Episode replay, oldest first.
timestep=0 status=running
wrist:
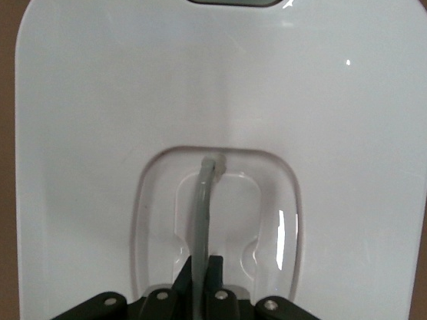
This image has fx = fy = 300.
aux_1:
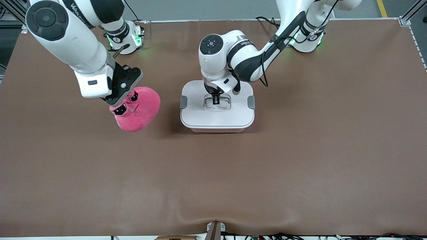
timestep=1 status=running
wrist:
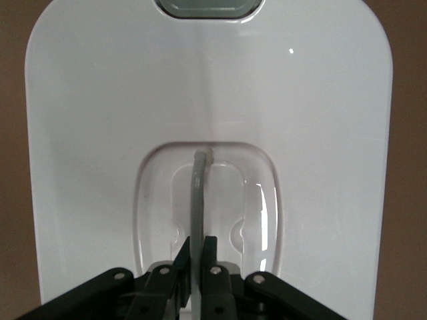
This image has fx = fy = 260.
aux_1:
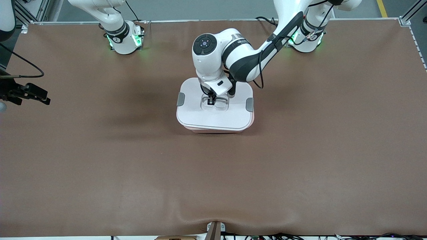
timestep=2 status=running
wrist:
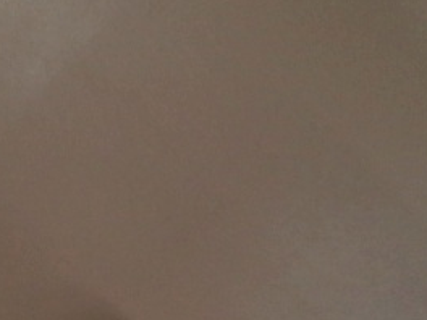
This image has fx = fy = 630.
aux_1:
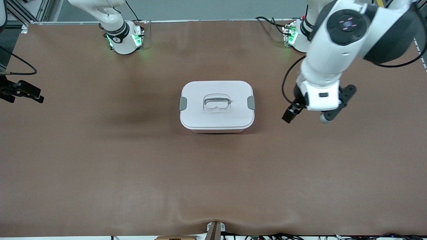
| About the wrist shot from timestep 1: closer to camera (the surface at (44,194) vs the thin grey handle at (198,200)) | the thin grey handle at (198,200) |
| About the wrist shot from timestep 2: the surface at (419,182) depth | 0.563 m |
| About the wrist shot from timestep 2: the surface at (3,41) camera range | 0.519 m |
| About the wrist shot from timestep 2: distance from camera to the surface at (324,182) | 0.553 m |
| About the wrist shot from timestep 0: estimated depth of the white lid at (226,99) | 0.160 m |
